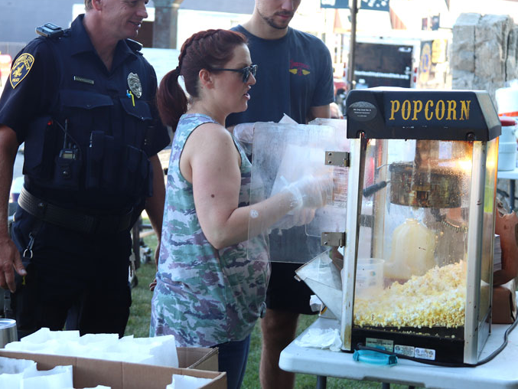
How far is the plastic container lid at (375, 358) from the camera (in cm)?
211.5
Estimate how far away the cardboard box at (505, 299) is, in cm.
244.5
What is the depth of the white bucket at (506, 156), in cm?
602.7
